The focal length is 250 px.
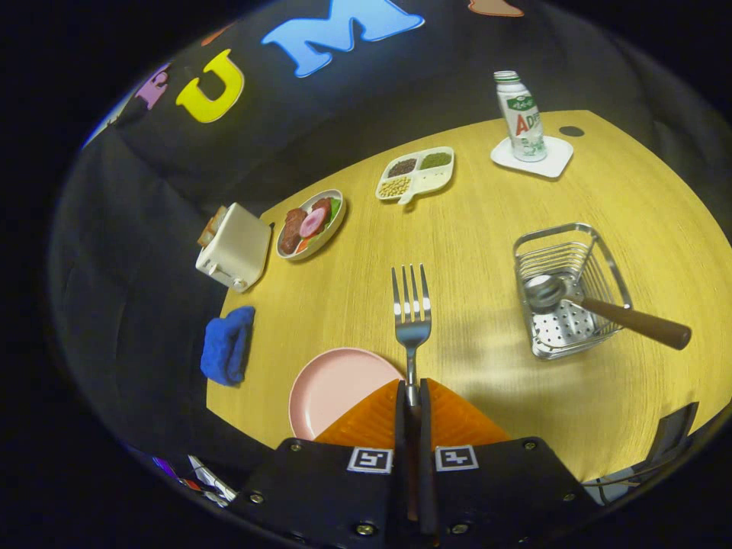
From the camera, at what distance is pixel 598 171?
0.23 m

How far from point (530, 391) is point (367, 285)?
0.28 meters

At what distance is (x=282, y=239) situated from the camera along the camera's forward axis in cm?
58.5

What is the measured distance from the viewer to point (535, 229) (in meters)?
0.26

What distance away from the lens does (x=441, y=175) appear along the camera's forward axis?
1.357 ft

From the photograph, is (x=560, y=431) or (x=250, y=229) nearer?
(x=560, y=431)

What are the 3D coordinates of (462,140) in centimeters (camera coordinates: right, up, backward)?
(20.5, 36.4, -47.4)

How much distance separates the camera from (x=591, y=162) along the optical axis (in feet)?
0.81

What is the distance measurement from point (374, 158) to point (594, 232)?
0.65m

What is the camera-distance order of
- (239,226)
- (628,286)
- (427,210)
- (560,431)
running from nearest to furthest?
(560,431), (628,286), (427,210), (239,226)

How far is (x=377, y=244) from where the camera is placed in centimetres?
42.3

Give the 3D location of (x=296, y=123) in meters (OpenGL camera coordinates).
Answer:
(-0.232, 0.501, -0.589)

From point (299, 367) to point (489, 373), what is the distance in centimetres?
28.7

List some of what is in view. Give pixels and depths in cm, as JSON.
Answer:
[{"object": "bottle", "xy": [521, 119], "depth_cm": 25.1}, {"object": "fork", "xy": [411, 316], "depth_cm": 15.8}]

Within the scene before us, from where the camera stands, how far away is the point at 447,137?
516 mm

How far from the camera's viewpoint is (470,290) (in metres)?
0.28

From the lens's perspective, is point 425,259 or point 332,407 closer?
point 332,407

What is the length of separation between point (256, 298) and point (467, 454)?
1.925 feet
